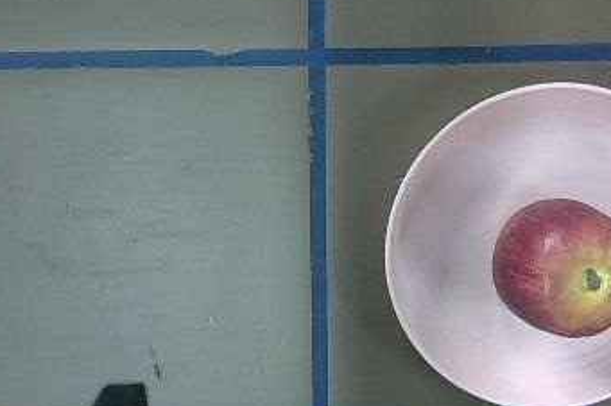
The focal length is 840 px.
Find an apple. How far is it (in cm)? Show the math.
Pixel: (568, 269)
Edges: (536, 328), (595, 209)
Apparent span = √((595 − 536)² + (328 − 209)²) = 133 px
Physical span ≈ 7.1 cm
Depth = focal length × physical span / apparent span = 840 × 7.1 / 133 = 44.8 cm
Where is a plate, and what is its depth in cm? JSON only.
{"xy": [448, 292], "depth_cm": 50.8}
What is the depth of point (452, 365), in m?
0.499
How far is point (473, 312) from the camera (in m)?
0.511
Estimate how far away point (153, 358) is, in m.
0.519
